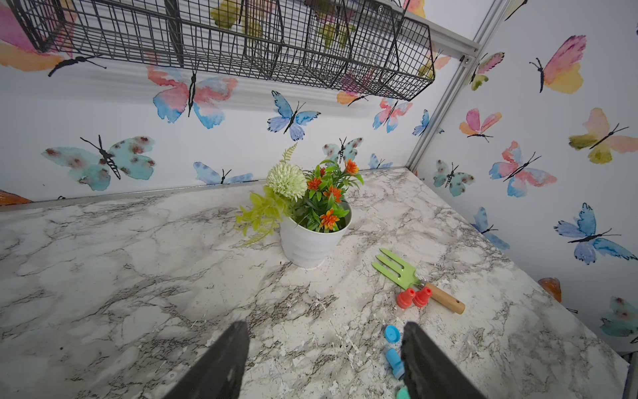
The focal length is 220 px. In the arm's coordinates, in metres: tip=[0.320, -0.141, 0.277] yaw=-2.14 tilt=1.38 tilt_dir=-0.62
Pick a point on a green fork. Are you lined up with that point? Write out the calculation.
Green fork: pixel (396, 269)
Spot straight below the gripper: below the image
Offset right in the image ≈ 0.237 m
Offset up in the image ≈ 0.257 m
Image right, in the arm's axes = (cos(yaw), sin(yaw)) = (cos(-2.14), sin(-2.14)) = (-0.539, -0.842)
Image up, in the arm's axes = (-sin(yaw), cos(yaw)) = (0.842, -0.539)
Move = offset right × image right + offset up × image up = 0.237 × (-0.539, -0.842) + 0.257 × (0.842, -0.539) = (0.089, -0.338) m
Target = tip + move = (0.320, -0.141) + (0.089, -0.338) = (0.409, -0.479) m
Length of the move = √(0.089² + (-0.338)²) = 0.350 m
Lined up (within 0.02 m)? 0.350 ≥ 0.02, so no
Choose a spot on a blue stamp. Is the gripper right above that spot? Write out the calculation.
Blue stamp: pixel (393, 360)
Spot straight below the gripper: below the image
Offset right in the image ≈ 0.185 m
Offset up in the image ≈ 0.090 m
Image right, in the arm's axes = (cos(yaw), sin(yaw)) = (cos(-2.14), sin(-2.14)) = (-0.539, -0.842)
Image up, in the arm's axes = (-sin(yaw), cos(yaw)) = (0.842, -0.539)
Move = offset right × image right + offset up × image up = 0.185 × (-0.539, -0.842) + 0.090 × (0.842, -0.539) = (-0.024, -0.204) m
Target = tip + move = (0.320, -0.141) + (-0.024, -0.204) = (0.296, -0.345) m
Length of the move = √((-0.024)² + (-0.204)²) = 0.205 m
Lined up (within 0.02 m)? 0.205 ≥ 0.02, so no
